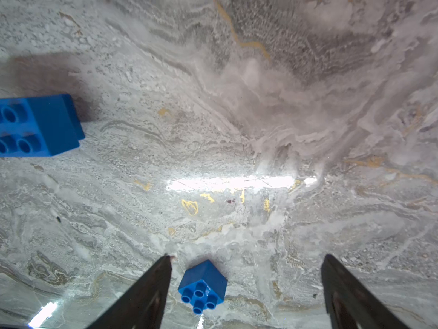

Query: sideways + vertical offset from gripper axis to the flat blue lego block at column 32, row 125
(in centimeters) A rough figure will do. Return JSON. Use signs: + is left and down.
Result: {"left_cm": 12, "down_cm": -6}
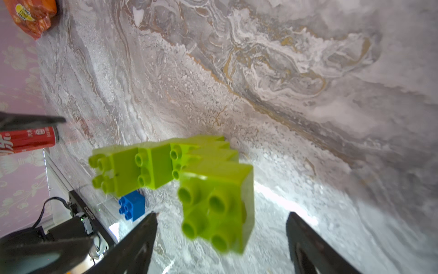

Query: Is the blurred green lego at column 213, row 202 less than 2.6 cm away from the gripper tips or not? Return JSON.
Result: {"estimate": false}
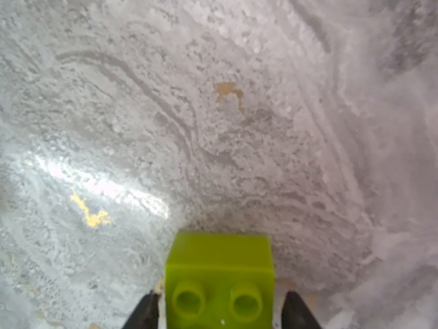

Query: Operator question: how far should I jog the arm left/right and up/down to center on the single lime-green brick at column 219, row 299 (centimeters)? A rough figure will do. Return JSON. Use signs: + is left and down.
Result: {"left_cm": 0, "down_cm": -1}
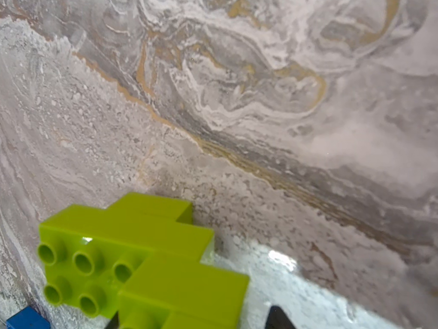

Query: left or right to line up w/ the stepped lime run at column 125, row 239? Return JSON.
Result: {"estimate": "left"}
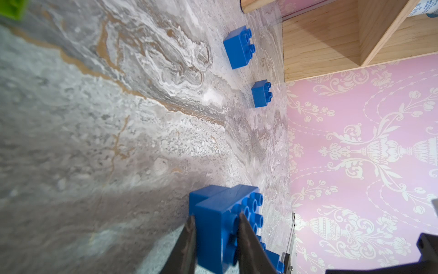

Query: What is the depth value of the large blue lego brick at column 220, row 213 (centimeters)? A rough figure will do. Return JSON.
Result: {"estimate_cm": 8}
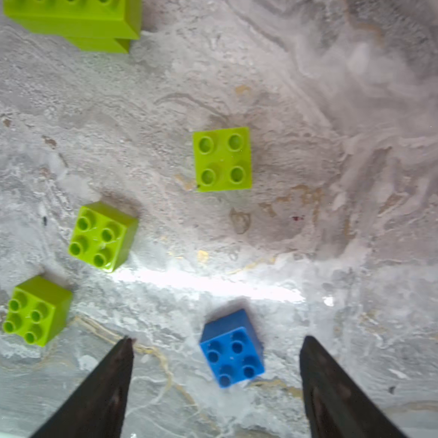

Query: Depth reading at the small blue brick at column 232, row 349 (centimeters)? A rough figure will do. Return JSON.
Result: {"estimate_cm": 15}
